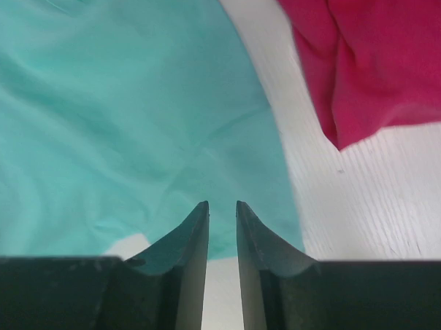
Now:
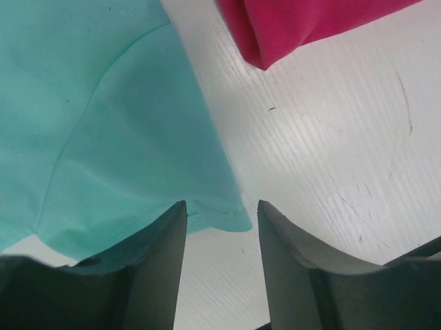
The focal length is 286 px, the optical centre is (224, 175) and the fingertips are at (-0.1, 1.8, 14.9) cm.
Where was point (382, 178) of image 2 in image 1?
[433, 239]
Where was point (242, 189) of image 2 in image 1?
[303, 228]
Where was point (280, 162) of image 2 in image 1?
[340, 212]
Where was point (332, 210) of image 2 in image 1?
[380, 256]
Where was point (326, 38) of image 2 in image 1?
[399, 127]
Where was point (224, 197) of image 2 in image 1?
[288, 231]
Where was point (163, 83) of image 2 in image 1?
[256, 147]
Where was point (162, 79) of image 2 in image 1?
[255, 144]
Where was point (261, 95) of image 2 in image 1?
[334, 162]
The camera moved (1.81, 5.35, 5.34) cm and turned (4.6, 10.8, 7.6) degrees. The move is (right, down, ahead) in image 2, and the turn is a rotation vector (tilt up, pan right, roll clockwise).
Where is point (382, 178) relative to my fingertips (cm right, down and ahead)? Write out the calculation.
Match in image 1: (433, 239)
Lens distortion: small
Corrected for the turn = (433, 239) rotated by (-4.6, -10.8, -7.6) degrees = (369, 233)
Parallax in y = 233 - 178 = 55 px
Pixels from centre = 233 - 175 = 58 px
Depth = (focal length * move down - pixels from centre * move ahead) / parallax = (286 * 5.35 - 58 * 5.34) / 55 = (1530.1 - 309.72) / 55 = 1220.38 / 55 = 22.2 cm
Right of the camera ~ 12.4 cm
Down from the camera ~ 0.3 cm
Offset = (right, down, depth) - fingertips = (12.4, 0.3, 22.2) - (-0.1, 1.8, 14.9) = (12.5, -1.5, 7.3) cm
Would the fingertips close on that exact spot? no
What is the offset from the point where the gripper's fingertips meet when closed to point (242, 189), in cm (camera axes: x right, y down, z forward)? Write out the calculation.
Match in image 1: (303, 228)
Lens distortion: small
Corrected for the turn = (303, 228) rotated by (-4.6, -10.8, -7.6) degrees = (256, 243)
Parallax in y = 243 - 189 = 54 px
Pixels from centre = 243 - 175 = 68 px
Depth = (focal length * move down - pixels from centre * move ahead) / parallax = (286 * 5.35 - 68 * 5.34) / 54 = (1530.1 - 363.12) / 54 = 1166.98 / 54 = 21.6 cm
Right of the camera = (x - centre x) * depth / focal length = (242 - 224) * 21.6 / 286 = 1.4 cm
Down from the camera = (y - centre y) * depth / focal length = (189 - 175) * 21.6 / 286 = 1.1 cm
Offset = (right, down, depth) - fingertips = (1.4, 1.1, 21.6) - (-0.1, 1.8, 14.9) = (1.5, -0.7, 6.7) cm
Would the fingertips close on that exact spot? no
